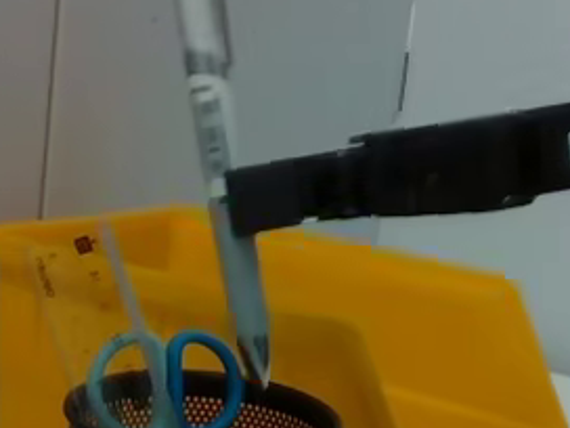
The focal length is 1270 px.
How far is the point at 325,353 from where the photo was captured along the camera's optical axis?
1.443 feet

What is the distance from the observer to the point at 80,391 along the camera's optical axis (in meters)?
0.382

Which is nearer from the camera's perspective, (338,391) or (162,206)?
(338,391)

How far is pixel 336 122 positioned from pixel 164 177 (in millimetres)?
199

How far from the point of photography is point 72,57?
59.6cm

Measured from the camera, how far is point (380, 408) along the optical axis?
0.431 m

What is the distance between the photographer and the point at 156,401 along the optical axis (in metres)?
0.358

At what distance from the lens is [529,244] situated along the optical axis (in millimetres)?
896

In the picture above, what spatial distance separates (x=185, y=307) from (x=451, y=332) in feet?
0.456

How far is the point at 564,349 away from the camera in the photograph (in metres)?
0.889

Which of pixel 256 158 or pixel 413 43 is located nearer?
pixel 256 158

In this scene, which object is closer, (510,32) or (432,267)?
(432,267)

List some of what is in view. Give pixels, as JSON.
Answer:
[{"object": "ruler", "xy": [122, 301]}]

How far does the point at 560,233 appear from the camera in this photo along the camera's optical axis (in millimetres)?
885

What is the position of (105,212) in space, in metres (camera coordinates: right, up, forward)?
(-0.090, 0.000, 0.638)

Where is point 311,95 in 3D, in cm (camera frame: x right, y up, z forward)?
(1.7, 7.5, 81.1)

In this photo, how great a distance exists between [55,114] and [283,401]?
0.783 feet

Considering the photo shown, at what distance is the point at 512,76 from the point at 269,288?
1.179 feet
